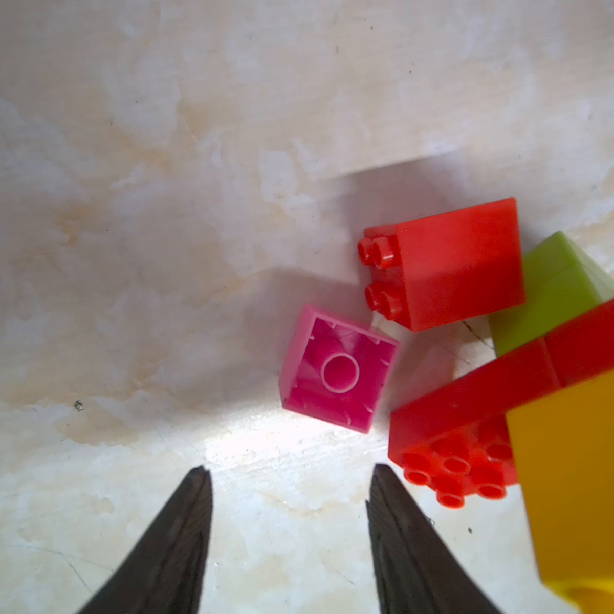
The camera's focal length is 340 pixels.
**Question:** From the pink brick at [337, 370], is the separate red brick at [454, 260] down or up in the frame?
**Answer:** up

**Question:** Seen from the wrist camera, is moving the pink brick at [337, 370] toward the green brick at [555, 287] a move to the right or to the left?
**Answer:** right

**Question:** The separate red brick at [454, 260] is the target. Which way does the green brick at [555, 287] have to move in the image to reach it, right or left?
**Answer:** left

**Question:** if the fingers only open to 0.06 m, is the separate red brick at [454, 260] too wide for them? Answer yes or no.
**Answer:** no

